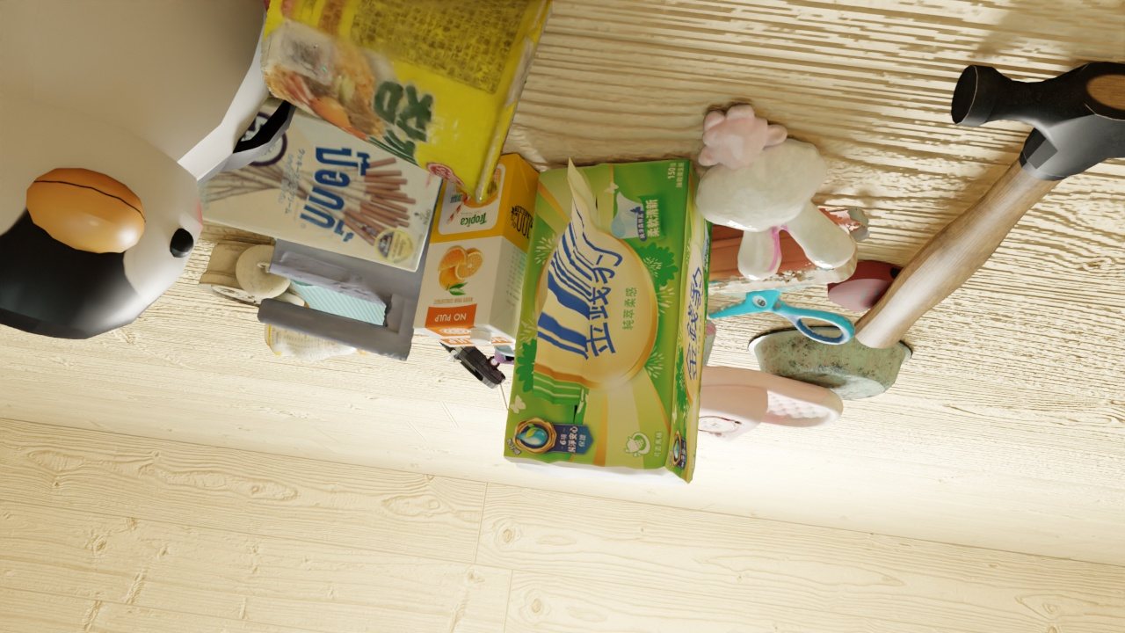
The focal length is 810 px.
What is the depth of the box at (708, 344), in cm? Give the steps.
Edge pixels: (492, 364), (716, 334)
Actual size ≈ 22.6 cm
Size in the image = √((716 − 492)² + (364 − 334)²) = 226 px
Depth = focal length × actual size / size in the image = 810 × 22.6 / 226 = 81.0 cm
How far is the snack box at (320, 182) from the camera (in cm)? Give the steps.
Edge pixels: (202, 183), (425, 239)
Actual size ≈ 14.3 cm
Size in the image = √((425 − 202)² + (239 − 183)²) = 230 px
Depth = focal length × actual size / size in the image = 810 × 14.3 / 230 = 50.4 cm
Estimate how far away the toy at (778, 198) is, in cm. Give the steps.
Edge pixels: (749, 104), (749, 279)
Actual size ≈ 10.1 cm
Size in the image = 279 − 104 = 175 px
Depth = focal length × actual size / size in the image = 810 × 10.1 / 175 = 46.7 cm
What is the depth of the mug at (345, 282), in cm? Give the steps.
Edge pixels: (262, 301), (418, 300)
Actual size ≈ 11.1 cm
Size in the image = √((418 − 262)² + (301 − 300)²) = 156 px
Depth = focal length × actual size / size in the image = 810 × 11.1 / 156 = 57.6 cm
